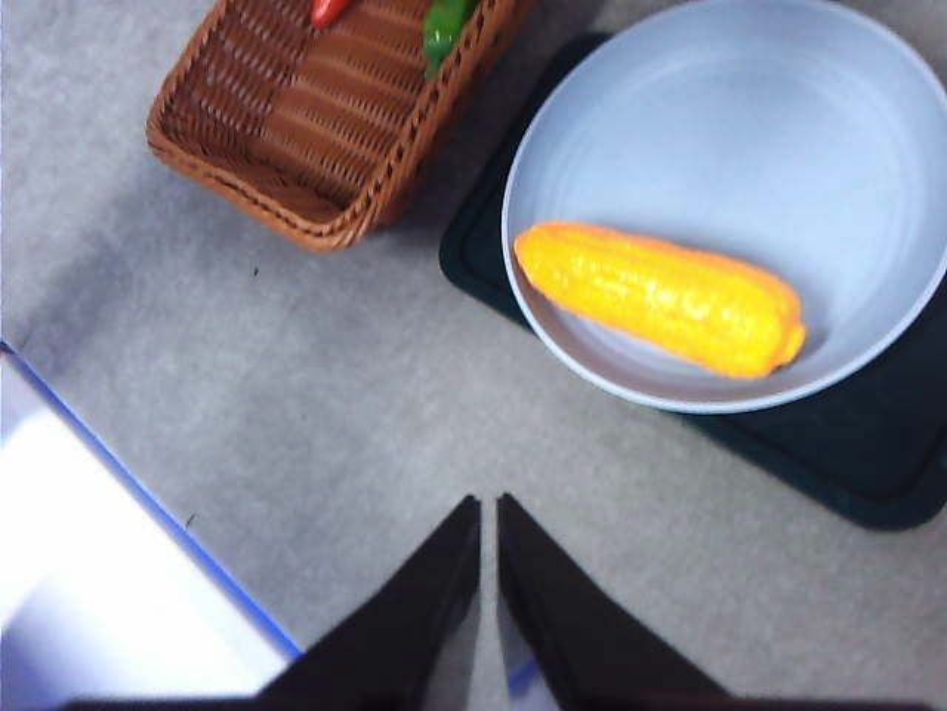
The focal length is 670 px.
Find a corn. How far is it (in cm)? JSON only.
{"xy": [715, 310], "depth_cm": 27.8}
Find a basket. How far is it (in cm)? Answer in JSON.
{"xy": [314, 126], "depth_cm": 43.8}
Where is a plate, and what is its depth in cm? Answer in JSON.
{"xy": [761, 132], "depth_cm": 33.1}
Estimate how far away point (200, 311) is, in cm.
44.5
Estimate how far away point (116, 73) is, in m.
0.55
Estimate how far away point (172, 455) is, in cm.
42.1
